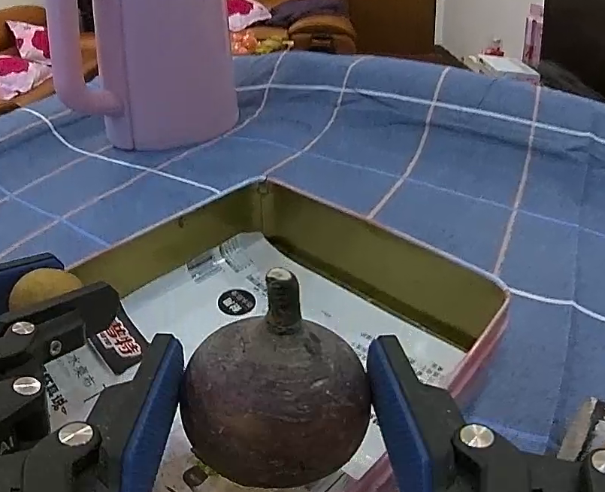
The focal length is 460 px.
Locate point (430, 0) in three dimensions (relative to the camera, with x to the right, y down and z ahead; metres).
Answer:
(1.230, -2.268, 3.766)

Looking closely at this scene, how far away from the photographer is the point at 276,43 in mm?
2653

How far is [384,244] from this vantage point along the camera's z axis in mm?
208

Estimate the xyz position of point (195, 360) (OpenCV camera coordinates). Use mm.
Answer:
(-25, 28, 107)

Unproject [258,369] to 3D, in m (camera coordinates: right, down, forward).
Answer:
(-0.010, 0.027, 0.100)

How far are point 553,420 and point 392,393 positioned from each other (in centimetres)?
12.4

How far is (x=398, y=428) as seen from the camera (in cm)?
8.5

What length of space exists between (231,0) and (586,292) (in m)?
3.56

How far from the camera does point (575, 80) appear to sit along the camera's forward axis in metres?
1.54

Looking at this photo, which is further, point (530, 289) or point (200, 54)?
point (200, 54)

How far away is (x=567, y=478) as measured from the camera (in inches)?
2.57

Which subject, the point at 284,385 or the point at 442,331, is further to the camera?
the point at 442,331

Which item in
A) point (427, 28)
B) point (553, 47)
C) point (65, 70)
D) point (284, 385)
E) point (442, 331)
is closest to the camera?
point (284, 385)

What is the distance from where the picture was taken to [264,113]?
1.478ft

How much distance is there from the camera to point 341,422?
0.325ft

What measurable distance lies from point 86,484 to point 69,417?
12.8 centimetres

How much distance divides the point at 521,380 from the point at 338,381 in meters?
0.13

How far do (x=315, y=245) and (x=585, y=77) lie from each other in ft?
5.80

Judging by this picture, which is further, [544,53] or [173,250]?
[544,53]

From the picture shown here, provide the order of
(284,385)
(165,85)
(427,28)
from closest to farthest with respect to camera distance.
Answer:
(284,385), (165,85), (427,28)

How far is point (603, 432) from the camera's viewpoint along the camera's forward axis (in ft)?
0.42

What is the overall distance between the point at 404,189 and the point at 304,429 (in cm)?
25.8

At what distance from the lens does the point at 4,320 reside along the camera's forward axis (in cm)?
11.3
